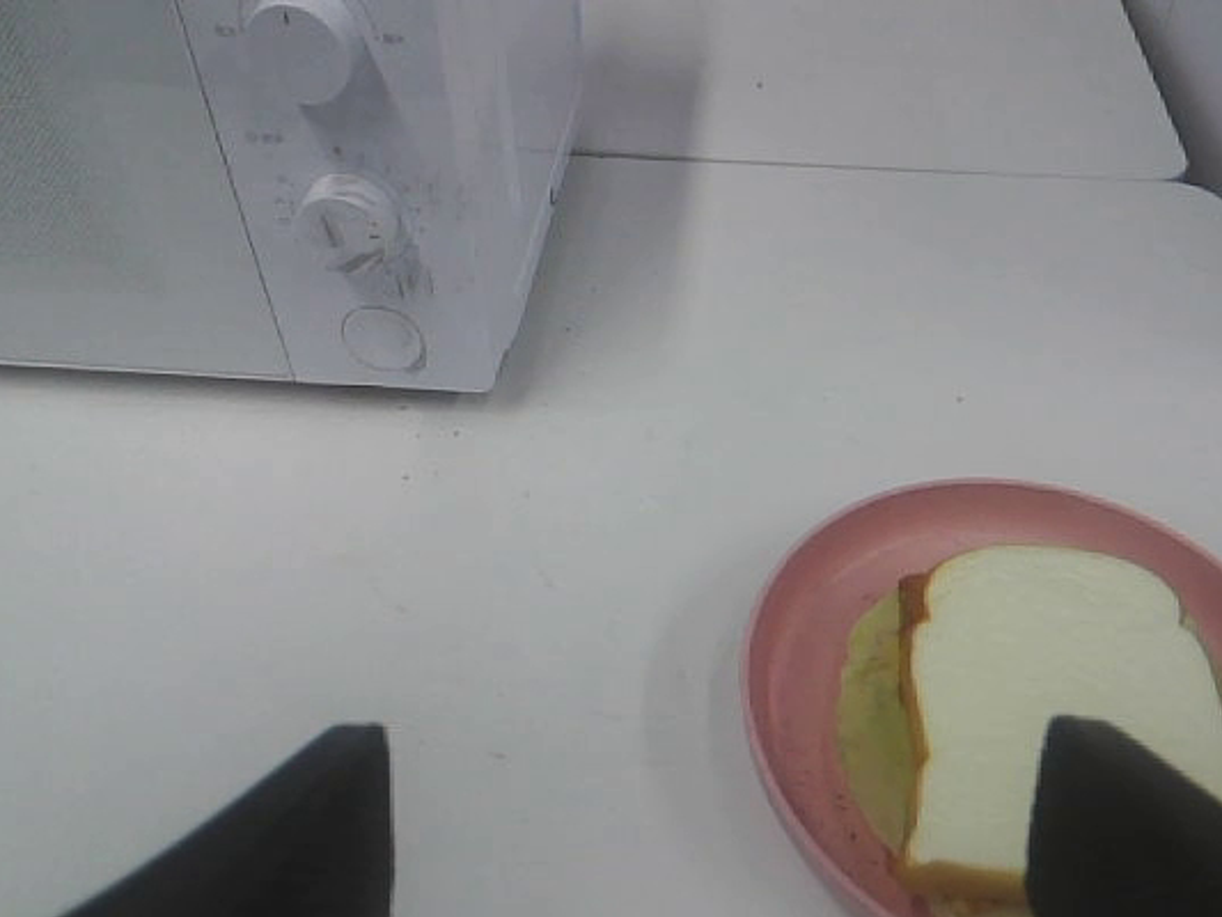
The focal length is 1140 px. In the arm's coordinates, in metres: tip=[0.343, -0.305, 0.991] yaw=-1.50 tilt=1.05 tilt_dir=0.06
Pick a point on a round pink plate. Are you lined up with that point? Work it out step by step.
Round pink plate: at (787, 665)
Where the gripper would land, going straight down: below the picture
Gap right in the picture ≈ 0.042 m
Gap up in the picture ≈ 0.177 m
Picture right, in the arm's axes = (cos(yaw), sin(yaw)) = (cos(-1.50), sin(-1.50)) = (0.071, -0.997)
Picture up, in the arm's axes = (-sin(yaw), cos(yaw)) = (0.997, 0.071)
Move = gap right × picture right + gap up × picture up = 0.042 × (0.071, -0.997) + 0.177 × (0.997, 0.071) = (0.179, -0.029) m
New position = tip + move = (0.343, -0.305) + (0.179, -0.029) = (0.522, -0.334) m
Length of the move = √(0.179² + (-0.029)²) = 0.181 m
Lined up (within 0.02 m)? 0.181 ≥ 0.02, so no
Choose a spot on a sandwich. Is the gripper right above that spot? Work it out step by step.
Sandwich: at (1023, 691)
Where the gripper would land, going straight down: below the picture
Gap right in the picture ≈ 0.115 m
Gap up in the picture ≈ 0.142 m
Picture right, in the arm's axes = (cos(yaw), sin(yaw)) = (cos(-1.50), sin(-1.50)) = (0.071, -0.997)
Picture up, in the arm's axes = (-sin(yaw), cos(yaw)) = (0.997, 0.071)
Move = gap right × picture right + gap up × picture up = 0.115 × (0.071, -0.997) + 0.142 × (0.997, 0.071) = (0.150, -0.105) m
New position = tip + move = (0.343, -0.305) + (0.150, -0.105) = (0.493, -0.410) m
Length of the move = √(0.150² + (-0.105)²) = 0.183 m
Lined up (within 0.02 m)? 0.183 ≥ 0.02, so no
